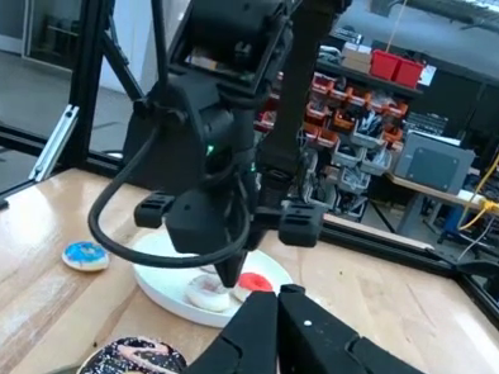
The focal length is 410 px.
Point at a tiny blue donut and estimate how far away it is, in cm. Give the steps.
Position in the image: (85, 255)
Edge pixels: (62, 256), (108, 256)
Size in pixels = 108 - 62 = 46 px
Real size ≈ 4.8 cm
Distance = focal length * real size / size in pixels = 410 * 4.8 / 46 = 42.8 cm
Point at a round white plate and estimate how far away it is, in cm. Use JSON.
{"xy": [164, 283], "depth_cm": 43.4}
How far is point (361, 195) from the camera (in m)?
2.220
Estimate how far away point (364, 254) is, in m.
0.715
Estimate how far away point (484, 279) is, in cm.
71.6
